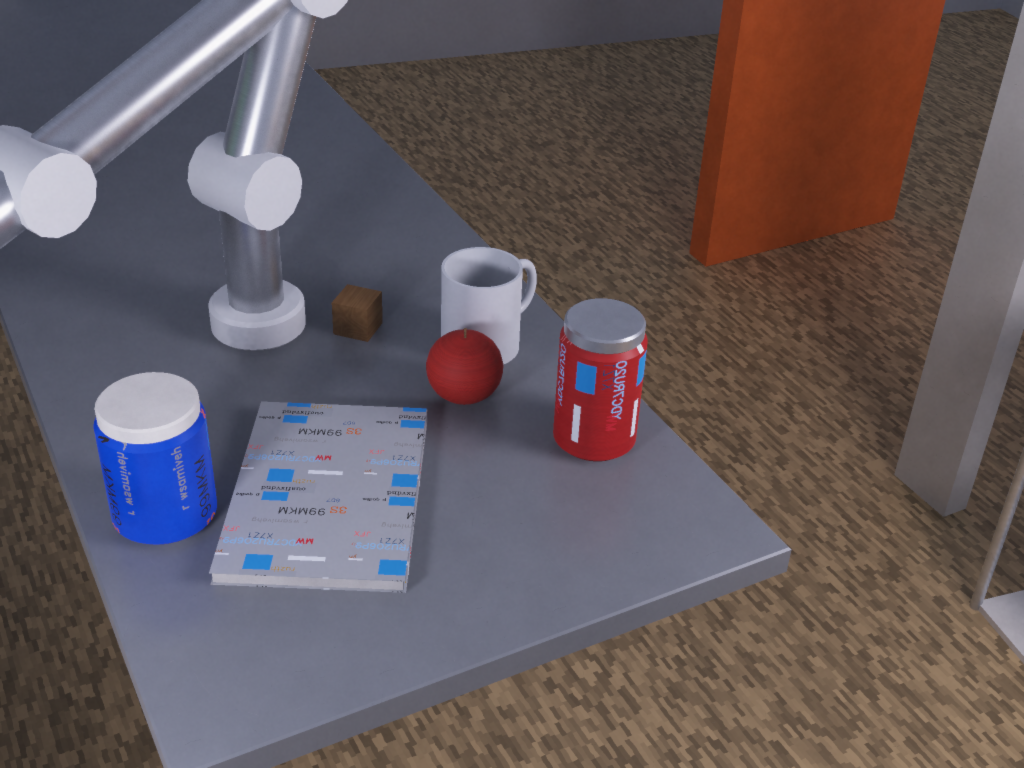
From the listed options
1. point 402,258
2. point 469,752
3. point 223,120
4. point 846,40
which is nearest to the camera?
point 402,258

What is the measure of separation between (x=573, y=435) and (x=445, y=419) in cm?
13.6

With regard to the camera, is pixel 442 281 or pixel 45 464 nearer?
pixel 442 281

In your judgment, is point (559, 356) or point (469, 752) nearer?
point (559, 356)

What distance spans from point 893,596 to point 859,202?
4.421 ft

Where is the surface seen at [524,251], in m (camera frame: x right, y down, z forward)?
(0.031, -0.328, 3.164)

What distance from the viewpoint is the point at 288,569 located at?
104.8 cm

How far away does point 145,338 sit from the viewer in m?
1.336

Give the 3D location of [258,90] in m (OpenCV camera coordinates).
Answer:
(-0.240, -0.278, 1.210)

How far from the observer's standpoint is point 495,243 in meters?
3.191

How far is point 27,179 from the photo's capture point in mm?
1053

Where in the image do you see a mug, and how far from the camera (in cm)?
[486,303], 126.8 cm

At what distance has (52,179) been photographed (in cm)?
107.3

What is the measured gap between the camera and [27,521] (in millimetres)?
2309

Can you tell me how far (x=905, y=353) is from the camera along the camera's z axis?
9.372 feet

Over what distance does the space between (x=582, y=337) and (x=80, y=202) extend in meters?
0.450

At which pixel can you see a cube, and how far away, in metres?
[357, 312], 1.328 metres

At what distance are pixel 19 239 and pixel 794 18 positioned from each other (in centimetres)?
191.4

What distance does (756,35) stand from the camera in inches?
110.71
